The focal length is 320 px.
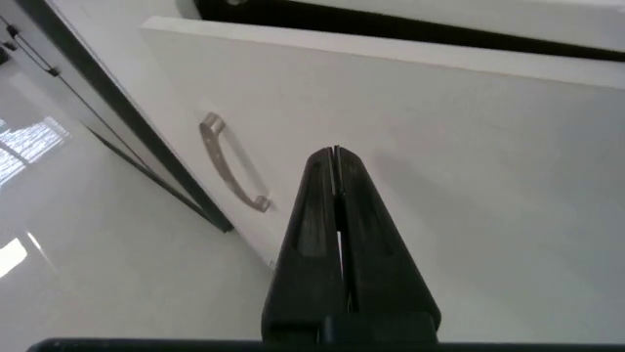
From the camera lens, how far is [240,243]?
3.250 feet

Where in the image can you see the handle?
[228,174]

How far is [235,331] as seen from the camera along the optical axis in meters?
0.842

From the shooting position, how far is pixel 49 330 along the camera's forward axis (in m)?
0.981
